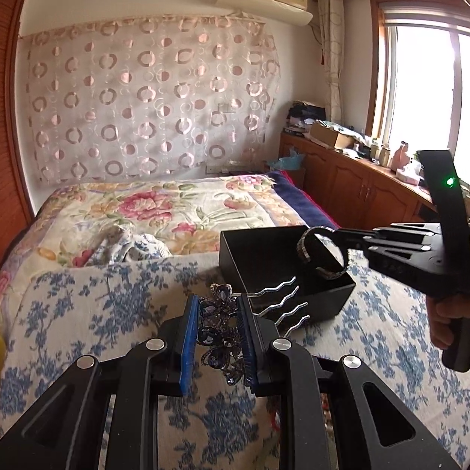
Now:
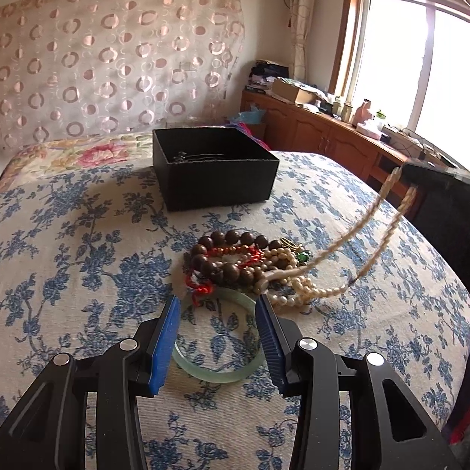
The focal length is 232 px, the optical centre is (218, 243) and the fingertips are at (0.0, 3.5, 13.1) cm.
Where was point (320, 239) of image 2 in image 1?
[382, 355]
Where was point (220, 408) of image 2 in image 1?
out of view
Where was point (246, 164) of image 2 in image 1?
[325, 295]
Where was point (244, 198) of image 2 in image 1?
[317, 319]
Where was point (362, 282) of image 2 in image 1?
[410, 394]
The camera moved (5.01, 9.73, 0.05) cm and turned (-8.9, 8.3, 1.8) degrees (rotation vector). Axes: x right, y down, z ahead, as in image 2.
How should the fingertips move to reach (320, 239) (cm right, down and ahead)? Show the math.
In image 1: (382, 355)
Lens distortion: too large to triangulate
Depth by eye ~ 24.2 cm
Right of the camera ~ 11.5 cm
Down from the camera ~ -0.4 cm
Offset = (right, down, depth) - fingertips = (11.5, -0.4, 24.2) - (0.0, 3.5, 13.1) = (11.5, -3.9, 11.1) cm
Would the fingertips close on that exact spot? no
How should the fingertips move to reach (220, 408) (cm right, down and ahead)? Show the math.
In image 1: out of view, so can't triangulate
Depth by eye ~ 11.3 cm
Right of the camera ~ 0.1 cm
Down from the camera ~ 10.0 cm
Offset = (right, down, depth) - fingertips = (0.1, 10.0, 11.3) - (0.0, 3.5, 13.1) = (0.1, 6.5, -1.8) cm
Would the fingertips close on that exact spot? no
